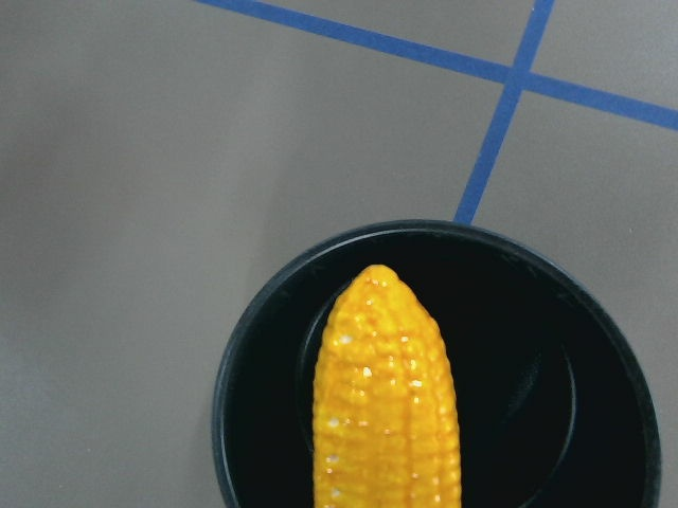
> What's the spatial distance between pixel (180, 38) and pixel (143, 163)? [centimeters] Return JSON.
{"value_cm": 8.6}
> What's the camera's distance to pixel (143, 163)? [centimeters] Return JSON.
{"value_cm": 32.4}
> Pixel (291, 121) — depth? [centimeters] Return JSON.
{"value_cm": 30.2}
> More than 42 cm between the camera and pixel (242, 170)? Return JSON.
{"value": false}
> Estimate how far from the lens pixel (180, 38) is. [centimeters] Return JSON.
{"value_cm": 32.2}
